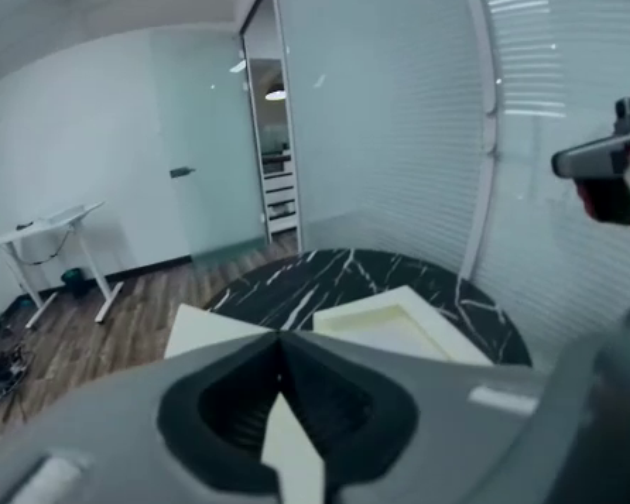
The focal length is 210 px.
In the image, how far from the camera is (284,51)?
0.959 m

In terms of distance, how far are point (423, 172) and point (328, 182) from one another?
21.48 inches

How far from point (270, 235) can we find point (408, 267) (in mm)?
1945

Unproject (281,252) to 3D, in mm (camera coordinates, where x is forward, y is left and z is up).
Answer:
(2322, 359, -3)

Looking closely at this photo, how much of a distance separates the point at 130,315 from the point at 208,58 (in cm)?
243.0

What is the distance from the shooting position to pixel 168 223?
183.4cm

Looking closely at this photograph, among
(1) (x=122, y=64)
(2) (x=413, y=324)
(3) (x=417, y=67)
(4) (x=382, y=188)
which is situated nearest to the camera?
(2) (x=413, y=324)

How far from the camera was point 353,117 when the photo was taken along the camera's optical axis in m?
0.813

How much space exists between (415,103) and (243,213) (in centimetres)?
190.6

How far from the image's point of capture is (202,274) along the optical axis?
1929mm

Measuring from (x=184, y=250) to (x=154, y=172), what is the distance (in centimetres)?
89.4

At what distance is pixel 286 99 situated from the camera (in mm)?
1152

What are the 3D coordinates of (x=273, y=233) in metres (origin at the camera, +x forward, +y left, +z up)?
(2.687, 0.528, 0.233)

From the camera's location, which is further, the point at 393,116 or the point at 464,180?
the point at 393,116

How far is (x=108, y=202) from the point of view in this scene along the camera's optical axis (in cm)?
141.3

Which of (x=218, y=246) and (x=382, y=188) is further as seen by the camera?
(x=218, y=246)

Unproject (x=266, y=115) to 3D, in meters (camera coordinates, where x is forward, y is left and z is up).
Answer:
(2.105, 0.510, 1.579)

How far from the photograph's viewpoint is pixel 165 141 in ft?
4.633

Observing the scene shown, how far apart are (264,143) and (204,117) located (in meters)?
0.835

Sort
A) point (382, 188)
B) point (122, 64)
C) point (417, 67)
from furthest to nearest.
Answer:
point (122, 64) > point (382, 188) > point (417, 67)

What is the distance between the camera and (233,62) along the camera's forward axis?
1457 mm

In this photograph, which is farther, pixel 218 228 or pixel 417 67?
pixel 218 228

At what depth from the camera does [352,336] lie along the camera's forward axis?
0.432m
